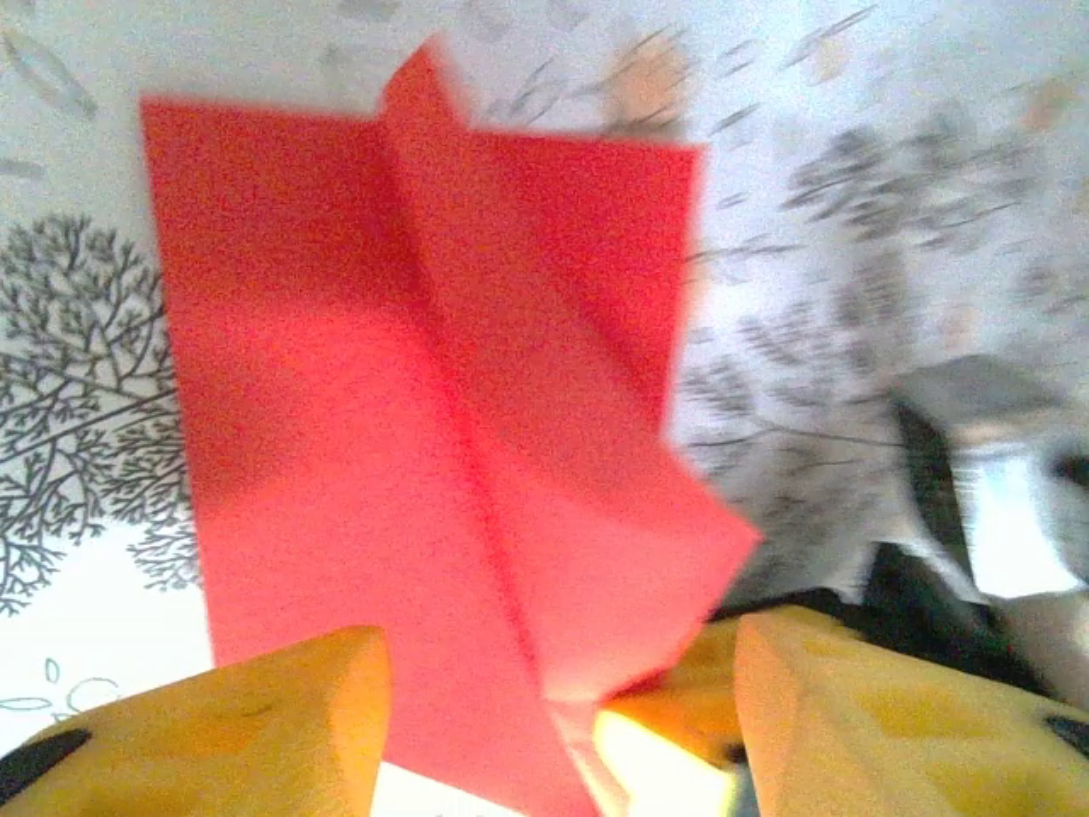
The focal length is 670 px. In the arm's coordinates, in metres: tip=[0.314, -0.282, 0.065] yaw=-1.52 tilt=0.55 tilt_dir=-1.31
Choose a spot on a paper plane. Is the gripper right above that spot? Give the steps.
Paper plane: pixel (424, 392)
Where the gripper would land: (441, 516)
Offset right in the image ≈ -0.002 m
Offset up in the image ≈ 0.026 m
Image right, in the arm's axes = (cos(yaw), sin(yaw)) = (cos(-1.52), sin(-1.52)) = (0.051, -0.999)
Image up, in the arm's axes = (-sin(yaw), cos(yaw)) = (0.999, 0.051)
Move = offset right * image right + offset up * image up = -0.002 * (0.051, -0.999) + 0.026 * (0.999, 0.051) = (0.026, 0.003) m
Target = tip + move = (0.314, -0.282) + (0.026, 0.003) = (0.340, -0.279) m
Length of the move = sqrt(0.026^2 + 0.003^2) = 0.026 m
Lined up (within 0.02 m)? 0.026 >= 0.02, so no
